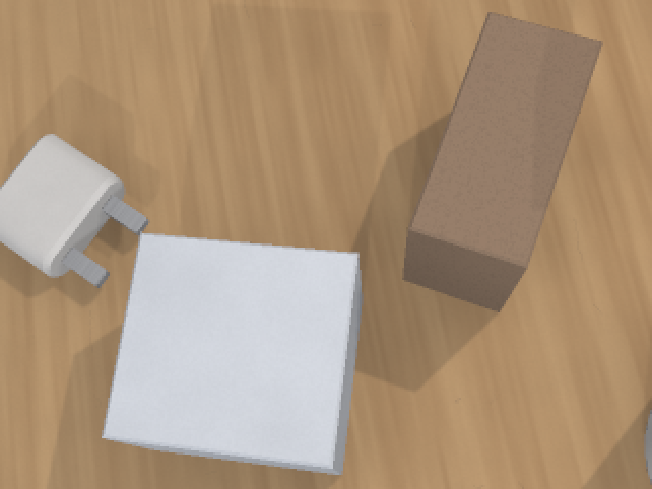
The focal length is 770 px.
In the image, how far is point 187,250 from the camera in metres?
0.208

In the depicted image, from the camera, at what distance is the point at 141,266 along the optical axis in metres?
0.208

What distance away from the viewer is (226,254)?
20.7cm

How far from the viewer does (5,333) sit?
258 millimetres

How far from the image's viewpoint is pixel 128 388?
0.197 meters

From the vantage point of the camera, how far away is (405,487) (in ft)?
0.765

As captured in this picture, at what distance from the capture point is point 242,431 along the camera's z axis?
0.192m

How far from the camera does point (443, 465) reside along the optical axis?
23.5 cm
